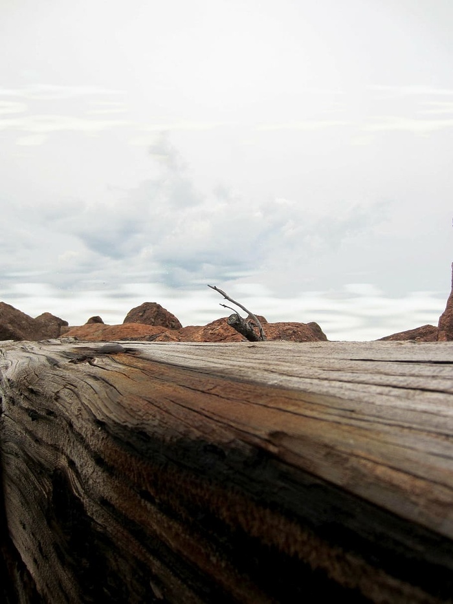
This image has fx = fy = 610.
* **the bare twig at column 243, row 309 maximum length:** 1.6 feet
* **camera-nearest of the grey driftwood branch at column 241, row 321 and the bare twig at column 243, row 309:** the grey driftwood branch
